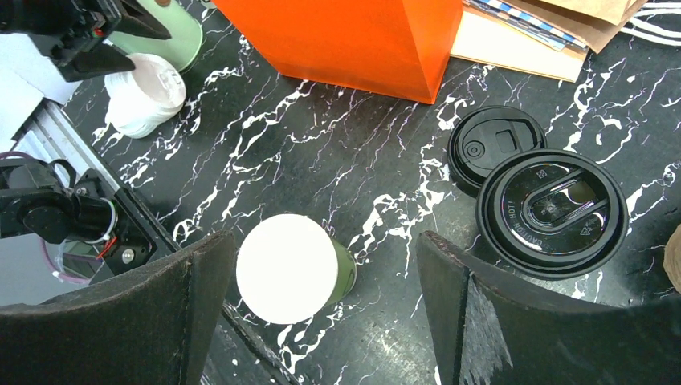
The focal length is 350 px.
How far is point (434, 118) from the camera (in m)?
0.386
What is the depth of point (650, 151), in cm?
31.3
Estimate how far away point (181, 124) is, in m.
0.505
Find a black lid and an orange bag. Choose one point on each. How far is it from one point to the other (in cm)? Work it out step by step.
Black lid: pixel (497, 132), depth ≈ 32.4 cm
Orange bag: pixel (369, 46), depth ≈ 30.5 cm
Difference in the image plane ≈ 14.1 cm
Depth difference = 32.4 − 30.5 = 1.9 cm
Total distance = √(difference in the image plane² + depth difference²) = √(14.1² + 1.9²) = 14.2 cm
